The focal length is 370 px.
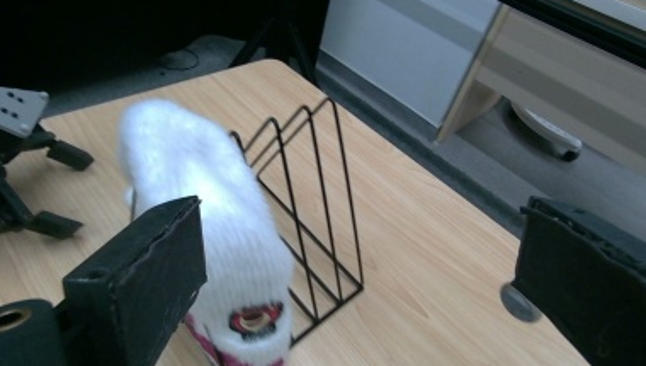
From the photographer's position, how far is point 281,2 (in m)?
1.42

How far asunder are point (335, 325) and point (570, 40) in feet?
4.02

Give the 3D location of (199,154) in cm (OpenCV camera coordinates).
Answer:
(-7.1, -1.7, 21.5)

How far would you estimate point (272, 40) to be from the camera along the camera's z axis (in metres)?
1.55

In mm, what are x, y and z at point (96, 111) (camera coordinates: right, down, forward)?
(-306, -96, 503)

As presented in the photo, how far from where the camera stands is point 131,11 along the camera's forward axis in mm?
1432

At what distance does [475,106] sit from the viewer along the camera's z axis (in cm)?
165.3

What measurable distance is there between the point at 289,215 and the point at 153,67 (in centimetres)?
152.9

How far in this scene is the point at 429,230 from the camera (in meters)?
0.45

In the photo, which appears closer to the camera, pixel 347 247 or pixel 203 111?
pixel 347 247

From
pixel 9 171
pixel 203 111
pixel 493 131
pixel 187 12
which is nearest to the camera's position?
pixel 9 171

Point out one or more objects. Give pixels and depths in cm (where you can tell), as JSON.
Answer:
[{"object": "small grey disc", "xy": [517, 300]}, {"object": "rack", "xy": [310, 196], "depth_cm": 45.8}]

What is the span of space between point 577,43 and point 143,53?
5.282 ft

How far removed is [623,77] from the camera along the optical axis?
1.07m

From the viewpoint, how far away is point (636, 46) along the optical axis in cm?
76.4

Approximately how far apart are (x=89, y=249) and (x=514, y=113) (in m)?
2.00

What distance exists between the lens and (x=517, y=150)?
1665mm

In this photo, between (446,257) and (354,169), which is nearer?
(446,257)
